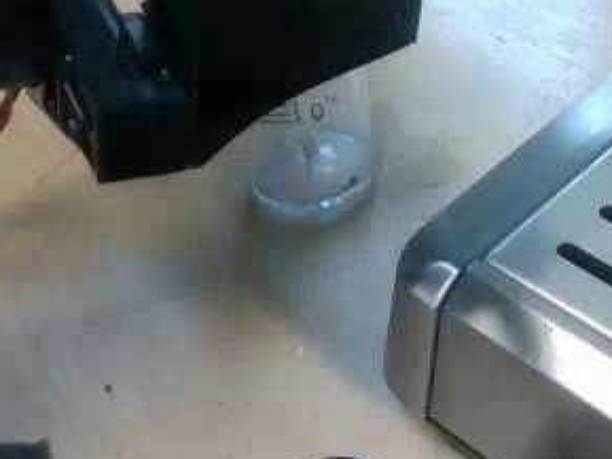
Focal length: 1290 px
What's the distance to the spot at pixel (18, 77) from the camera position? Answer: about 31 cm
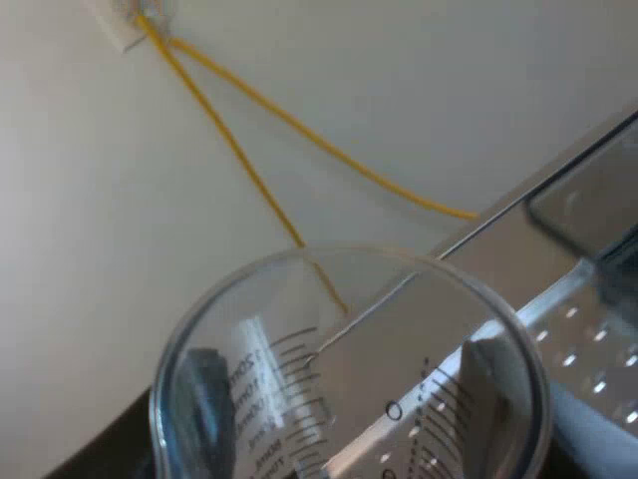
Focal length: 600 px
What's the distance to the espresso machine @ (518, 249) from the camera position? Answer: about 32 cm
